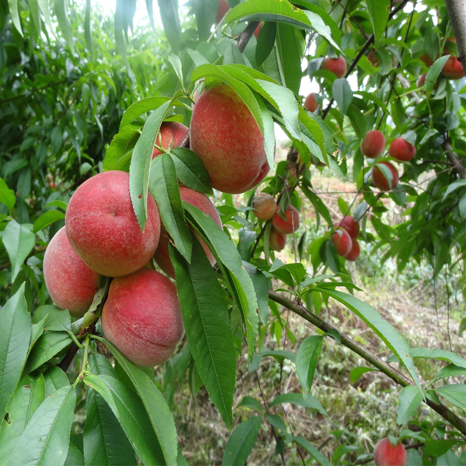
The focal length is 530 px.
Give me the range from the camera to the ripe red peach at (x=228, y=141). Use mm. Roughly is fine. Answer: Approximately 358 mm.
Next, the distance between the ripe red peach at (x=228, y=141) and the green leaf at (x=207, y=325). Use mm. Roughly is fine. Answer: Roughly 124 mm.
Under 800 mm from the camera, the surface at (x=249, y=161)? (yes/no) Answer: yes
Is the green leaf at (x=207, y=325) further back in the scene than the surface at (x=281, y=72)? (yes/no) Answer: no
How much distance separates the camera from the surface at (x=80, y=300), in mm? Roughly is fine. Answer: 377 mm, roughly.
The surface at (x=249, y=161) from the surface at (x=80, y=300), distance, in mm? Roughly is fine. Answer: About 155 mm apart.
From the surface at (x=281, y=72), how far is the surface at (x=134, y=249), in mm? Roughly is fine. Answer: Somewhere around 204 mm.
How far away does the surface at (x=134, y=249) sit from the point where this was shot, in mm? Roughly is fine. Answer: I'd say 335 mm.
